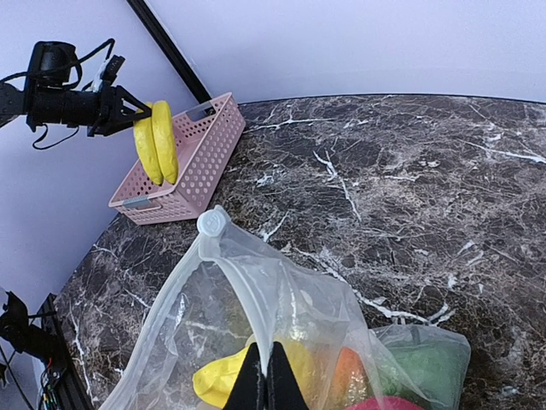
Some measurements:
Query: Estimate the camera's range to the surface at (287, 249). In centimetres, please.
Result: 35.9 centimetres
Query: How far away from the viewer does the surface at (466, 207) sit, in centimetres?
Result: 27.3 centimetres
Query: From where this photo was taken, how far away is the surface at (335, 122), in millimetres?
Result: 490 millimetres
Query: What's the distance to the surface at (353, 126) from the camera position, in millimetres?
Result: 459 millimetres
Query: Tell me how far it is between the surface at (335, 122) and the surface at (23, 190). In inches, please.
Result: 27.8 inches
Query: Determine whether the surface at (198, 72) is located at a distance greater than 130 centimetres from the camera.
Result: no
